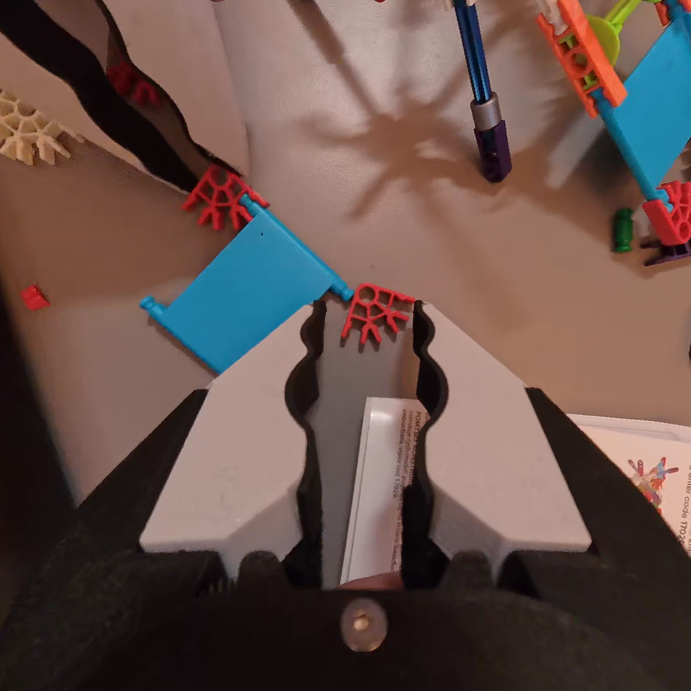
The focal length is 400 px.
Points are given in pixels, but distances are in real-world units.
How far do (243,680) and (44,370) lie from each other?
6.26 inches

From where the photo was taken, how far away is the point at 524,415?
3.30 inches

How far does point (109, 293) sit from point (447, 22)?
6.89 inches

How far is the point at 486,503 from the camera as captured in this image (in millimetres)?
67

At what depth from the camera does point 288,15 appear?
0.164 metres

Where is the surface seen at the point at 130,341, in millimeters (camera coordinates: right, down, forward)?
(-83, -2, 163)

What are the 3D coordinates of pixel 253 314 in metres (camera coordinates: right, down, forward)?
(-0.034, -0.012, 0.157)

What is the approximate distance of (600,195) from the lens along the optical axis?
0.165m

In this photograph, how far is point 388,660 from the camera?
4.6 cm

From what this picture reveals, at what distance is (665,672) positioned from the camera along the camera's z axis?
0.153 ft

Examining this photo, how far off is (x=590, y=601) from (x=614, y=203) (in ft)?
0.550

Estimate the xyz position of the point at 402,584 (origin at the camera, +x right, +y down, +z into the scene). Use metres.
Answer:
(0.021, 0.085, 0.144)

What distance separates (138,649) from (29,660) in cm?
1.5

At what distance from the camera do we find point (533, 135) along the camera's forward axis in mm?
165

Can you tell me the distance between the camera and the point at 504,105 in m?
0.165

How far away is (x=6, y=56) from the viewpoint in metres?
0.109

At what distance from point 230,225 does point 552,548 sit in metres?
0.151
